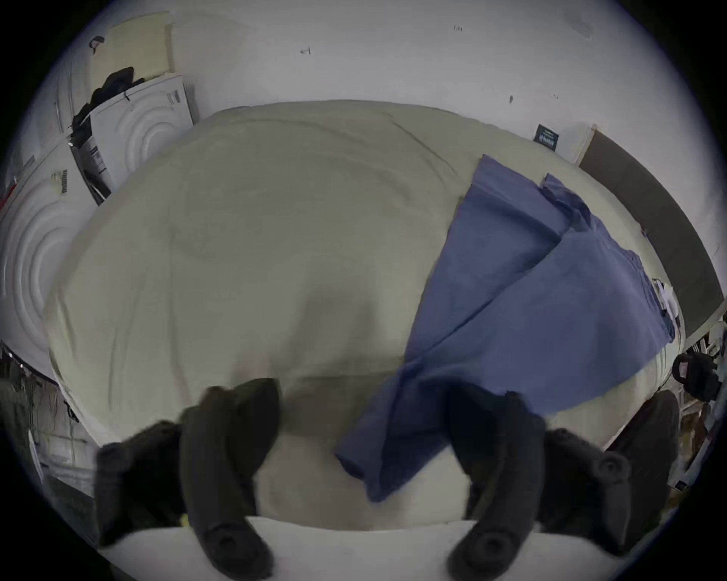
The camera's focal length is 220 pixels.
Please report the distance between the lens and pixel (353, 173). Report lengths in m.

About 0.228 m.

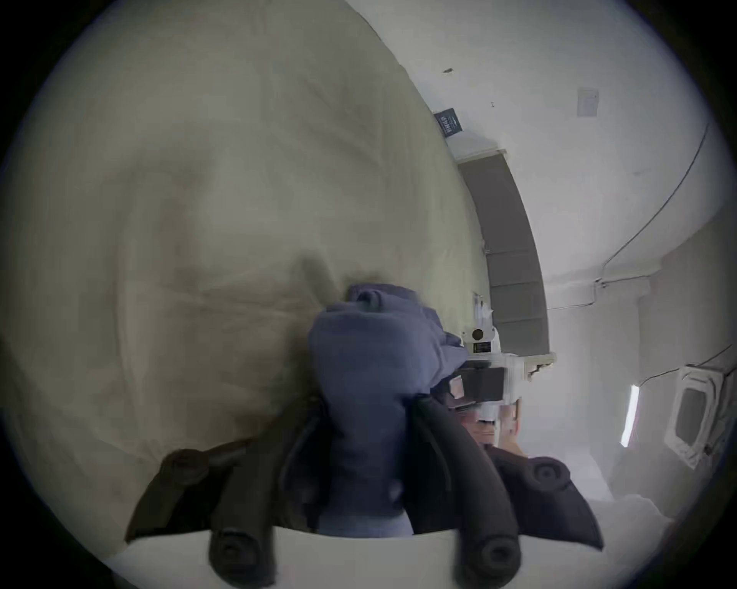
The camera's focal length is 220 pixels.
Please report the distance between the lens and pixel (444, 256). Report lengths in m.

About 0.349 m.

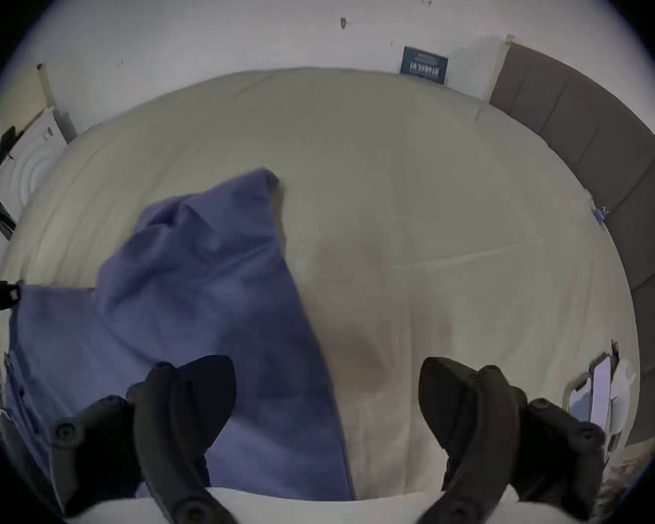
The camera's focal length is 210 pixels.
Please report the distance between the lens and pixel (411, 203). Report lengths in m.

About 0.176 m.

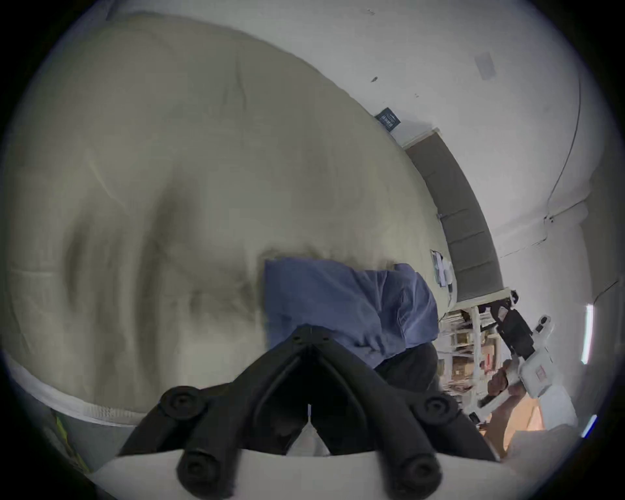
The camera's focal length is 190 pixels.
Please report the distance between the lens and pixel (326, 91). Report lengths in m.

About 0.506 m.

